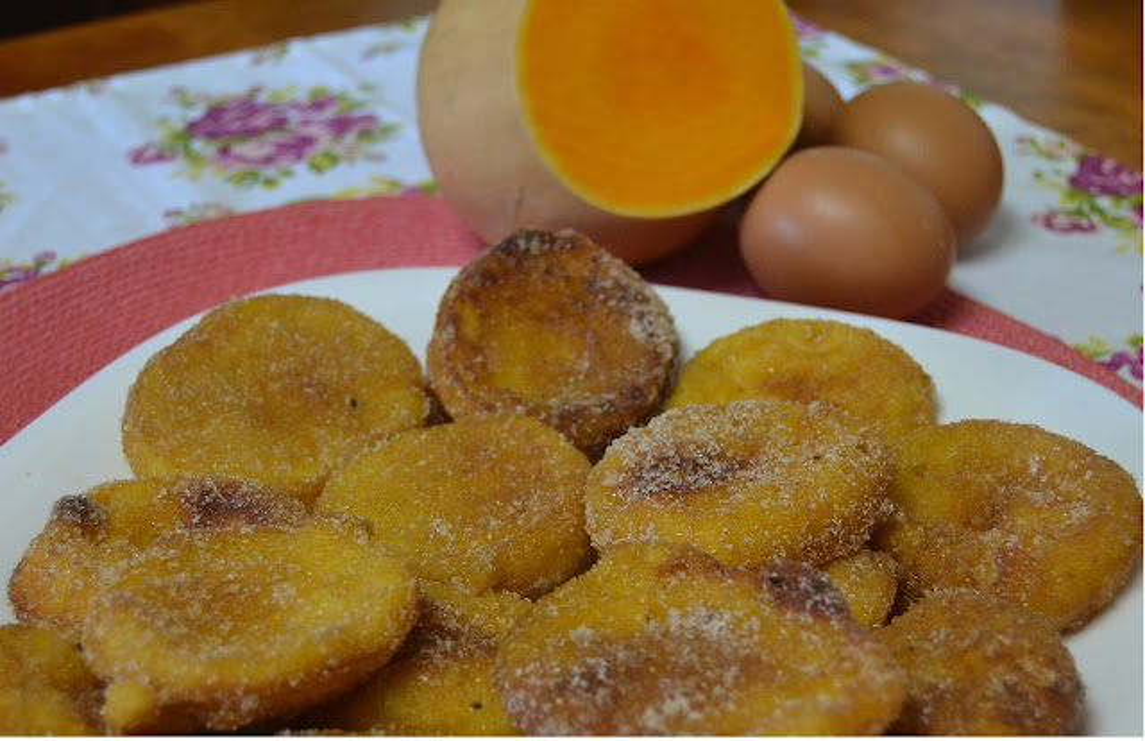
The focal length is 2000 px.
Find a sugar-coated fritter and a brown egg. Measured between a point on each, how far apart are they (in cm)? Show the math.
Sugar-coated fritter: pixel (695, 654), depth: about 36.9 cm
Brown egg: pixel (847, 235), depth: about 50.6 cm
Difference in the image plane: about 9.8 cm
Depth difference = 50.6 - 36.9 = 13.7 cm
Total distance = sqrt(difference in the image plane^2 + depth difference^2) = sqrt(9.8^2 + 13.7^2) = 16.8 cm
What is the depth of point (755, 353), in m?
0.469
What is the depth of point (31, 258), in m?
0.581
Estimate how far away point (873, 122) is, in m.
0.549
